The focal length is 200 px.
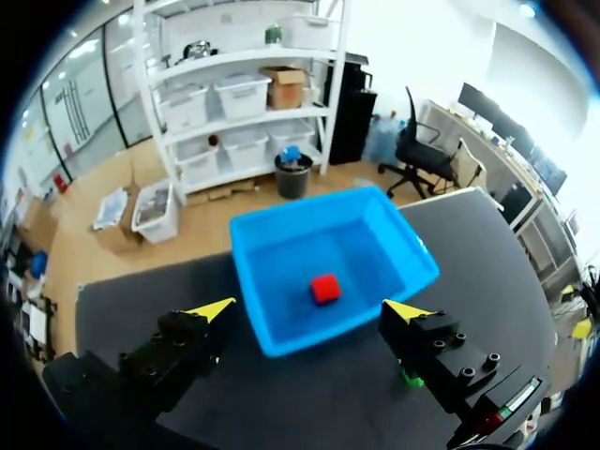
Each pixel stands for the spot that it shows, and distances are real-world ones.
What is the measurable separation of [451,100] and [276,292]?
10.117ft

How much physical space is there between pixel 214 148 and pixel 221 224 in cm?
50.1

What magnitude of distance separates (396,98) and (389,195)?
45.80 inches

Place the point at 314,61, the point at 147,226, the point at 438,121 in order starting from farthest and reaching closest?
the point at 438,121 → the point at 314,61 → the point at 147,226

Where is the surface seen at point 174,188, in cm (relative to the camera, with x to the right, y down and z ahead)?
(-94.8, -28.8, 115.1)

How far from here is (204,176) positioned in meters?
1.204

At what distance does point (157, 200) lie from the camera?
43.86 inches

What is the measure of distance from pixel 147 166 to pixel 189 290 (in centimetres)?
231.2

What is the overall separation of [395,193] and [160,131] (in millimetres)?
1765

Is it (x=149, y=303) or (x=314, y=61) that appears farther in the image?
(x=314, y=61)

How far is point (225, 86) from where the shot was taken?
2.498 ft

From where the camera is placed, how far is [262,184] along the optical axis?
1468 mm

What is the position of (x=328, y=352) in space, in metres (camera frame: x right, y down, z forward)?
(0.025, 0.154, 0.212)

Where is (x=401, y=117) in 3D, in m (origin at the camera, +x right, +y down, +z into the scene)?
(1.059, -1.273, 1.809)

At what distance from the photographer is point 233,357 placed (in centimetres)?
19.5

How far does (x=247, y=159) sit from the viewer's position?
4.065 feet

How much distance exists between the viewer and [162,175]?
154.2cm

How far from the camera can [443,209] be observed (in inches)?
15.65

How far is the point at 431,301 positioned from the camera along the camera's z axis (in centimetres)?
25.8

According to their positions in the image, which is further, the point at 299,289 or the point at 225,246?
the point at 225,246

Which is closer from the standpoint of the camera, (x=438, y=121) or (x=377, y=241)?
(x=377, y=241)

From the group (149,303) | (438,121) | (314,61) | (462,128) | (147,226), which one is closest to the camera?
(149,303)

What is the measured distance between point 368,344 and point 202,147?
1366 mm
